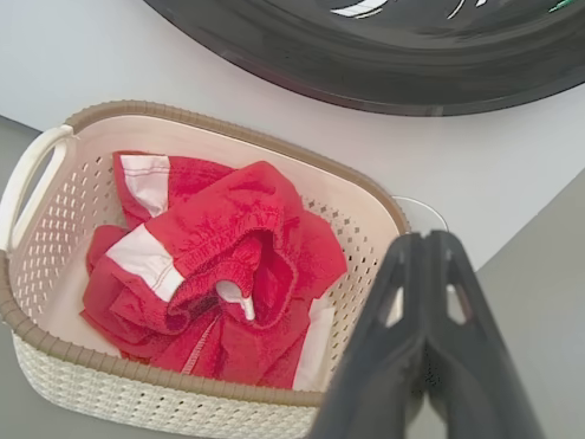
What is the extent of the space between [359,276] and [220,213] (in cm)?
16.4

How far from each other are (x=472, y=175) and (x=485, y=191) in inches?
0.92

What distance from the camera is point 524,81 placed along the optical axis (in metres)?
0.415

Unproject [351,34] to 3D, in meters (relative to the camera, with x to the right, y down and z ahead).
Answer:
(0.046, -0.143, 0.440)

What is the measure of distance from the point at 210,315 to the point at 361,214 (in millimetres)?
179

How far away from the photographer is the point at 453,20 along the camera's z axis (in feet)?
1.353

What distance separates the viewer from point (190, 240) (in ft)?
1.551

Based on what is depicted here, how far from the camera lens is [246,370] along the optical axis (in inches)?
18.72

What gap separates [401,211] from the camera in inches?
21.91

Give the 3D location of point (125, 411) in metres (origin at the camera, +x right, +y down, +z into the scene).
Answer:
(-0.123, 0.146, 0.479)

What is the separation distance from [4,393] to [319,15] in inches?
15.32

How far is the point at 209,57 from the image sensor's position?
0.534m

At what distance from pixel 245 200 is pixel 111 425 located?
0.726 feet

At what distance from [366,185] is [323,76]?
14.6 cm

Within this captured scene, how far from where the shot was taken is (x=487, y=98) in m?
0.436

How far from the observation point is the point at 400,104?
0.463m

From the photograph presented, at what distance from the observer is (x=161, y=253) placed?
18.79 inches

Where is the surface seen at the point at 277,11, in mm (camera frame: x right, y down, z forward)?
(-11, -162, 452)
